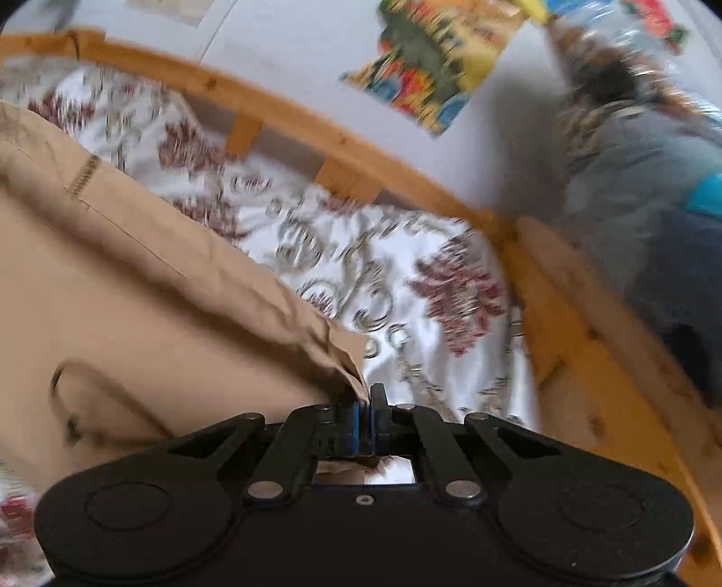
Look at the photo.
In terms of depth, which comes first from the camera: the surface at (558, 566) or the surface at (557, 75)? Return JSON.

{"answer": "surface at (558, 566)"}

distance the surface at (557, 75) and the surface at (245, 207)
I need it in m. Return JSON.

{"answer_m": 0.698}

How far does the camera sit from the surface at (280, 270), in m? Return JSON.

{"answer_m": 0.406}

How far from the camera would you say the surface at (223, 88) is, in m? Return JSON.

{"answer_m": 0.484}

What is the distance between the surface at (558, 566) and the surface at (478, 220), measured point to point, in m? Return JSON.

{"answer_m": 0.664}

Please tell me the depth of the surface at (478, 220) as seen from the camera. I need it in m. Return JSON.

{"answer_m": 0.628}

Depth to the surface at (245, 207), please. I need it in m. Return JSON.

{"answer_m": 0.462}

